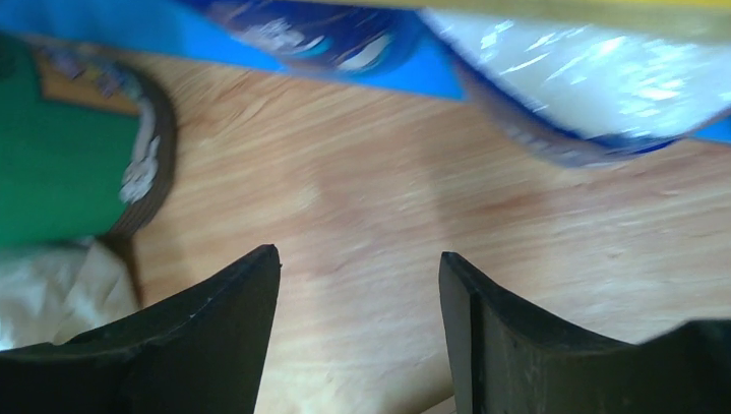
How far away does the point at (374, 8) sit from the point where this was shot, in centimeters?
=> It's 17.2 cm away.
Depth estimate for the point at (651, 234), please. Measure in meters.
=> The camera is 0.201 m from the point at (651, 234).
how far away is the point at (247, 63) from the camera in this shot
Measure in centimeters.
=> 26.2 cm from the camera.
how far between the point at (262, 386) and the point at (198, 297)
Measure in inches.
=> Looks like 8.0 in.
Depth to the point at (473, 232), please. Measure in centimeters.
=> Somewhere near 23.0 cm.
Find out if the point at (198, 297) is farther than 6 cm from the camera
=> yes
